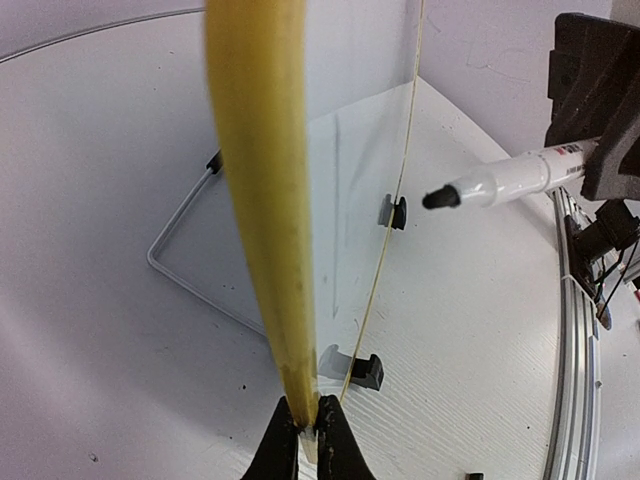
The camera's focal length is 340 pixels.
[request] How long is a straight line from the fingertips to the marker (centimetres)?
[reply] About 8.7 cm
